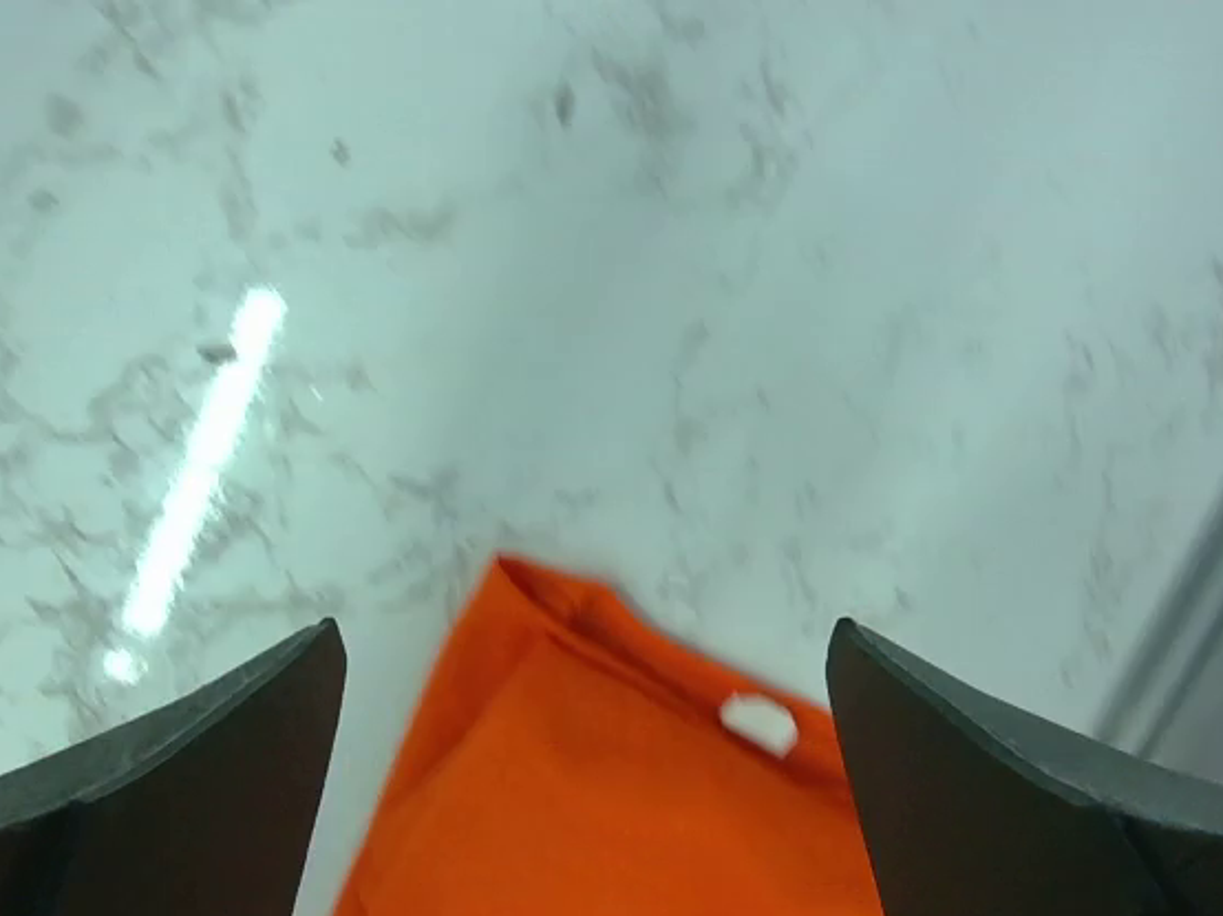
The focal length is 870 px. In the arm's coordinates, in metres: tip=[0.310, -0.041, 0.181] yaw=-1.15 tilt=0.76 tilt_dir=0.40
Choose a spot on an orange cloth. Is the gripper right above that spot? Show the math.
Orange cloth: at (590, 877)
Spot straight below the gripper: (578, 540)
Error right in the image ~ 0.003 m
Error up in the image ~ -0.114 m
Image right, in the arm's axes = (cos(yaw), sin(yaw)) = (cos(-1.15), sin(-1.15)) = (0.408, -0.913)
Image up, in the arm's axes = (-sin(yaw), cos(yaw)) = (0.913, 0.408)
Move = error right * image right + error up * image up = 0.003 * (0.408, -0.913) + (-0.114) * (0.913, 0.408) = (-0.103, -0.049) m
Target = tip + move = (0.310, -0.041) + (-0.103, -0.049) = (0.207, -0.090) m
Distance to move = sqrt((-0.103)**2 + (-0.049)**2) = 0.114 m
Lined up (within 0.02 m)? 0.114 >= 0.02, so no
